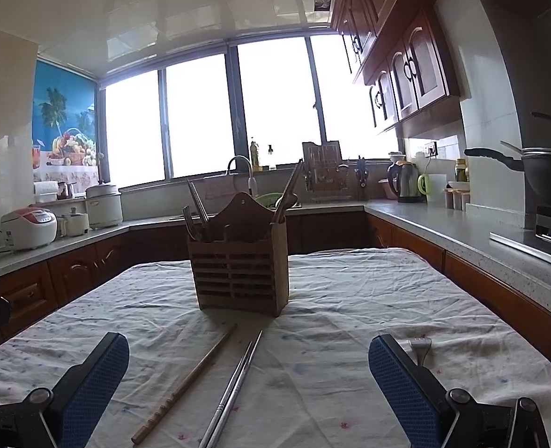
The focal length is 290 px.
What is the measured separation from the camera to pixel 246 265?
42.6cm

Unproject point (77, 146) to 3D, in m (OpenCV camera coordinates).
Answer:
(-1.689, -0.721, 2.012)

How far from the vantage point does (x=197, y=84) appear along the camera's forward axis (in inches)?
90.39

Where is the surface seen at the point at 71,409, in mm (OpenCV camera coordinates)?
(-56, 51, 53)

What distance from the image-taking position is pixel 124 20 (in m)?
1.48

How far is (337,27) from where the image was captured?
6.392 ft

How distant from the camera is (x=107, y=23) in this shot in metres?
1.43

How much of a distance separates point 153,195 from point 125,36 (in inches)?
55.15

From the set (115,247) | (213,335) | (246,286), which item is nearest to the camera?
(213,335)

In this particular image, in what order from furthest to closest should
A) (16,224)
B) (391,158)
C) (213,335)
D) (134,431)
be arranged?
(391,158) → (16,224) → (213,335) → (134,431)

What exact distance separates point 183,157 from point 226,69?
875 millimetres

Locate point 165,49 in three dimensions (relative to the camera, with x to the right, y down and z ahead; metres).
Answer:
(-0.942, -1.625, 2.146)

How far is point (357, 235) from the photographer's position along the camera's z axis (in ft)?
5.09

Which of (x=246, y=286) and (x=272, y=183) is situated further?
(x=272, y=183)

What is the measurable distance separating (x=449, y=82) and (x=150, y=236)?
5.818ft

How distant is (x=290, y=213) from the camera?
1.58m

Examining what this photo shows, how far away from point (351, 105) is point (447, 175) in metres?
1.18

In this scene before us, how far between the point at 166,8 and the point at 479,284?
7.342 feet

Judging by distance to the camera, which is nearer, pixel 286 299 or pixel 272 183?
pixel 286 299

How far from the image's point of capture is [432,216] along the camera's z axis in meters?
0.94

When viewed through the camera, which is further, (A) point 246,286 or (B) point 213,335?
(A) point 246,286

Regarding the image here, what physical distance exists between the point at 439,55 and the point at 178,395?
1.29m

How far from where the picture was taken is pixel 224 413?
210 mm
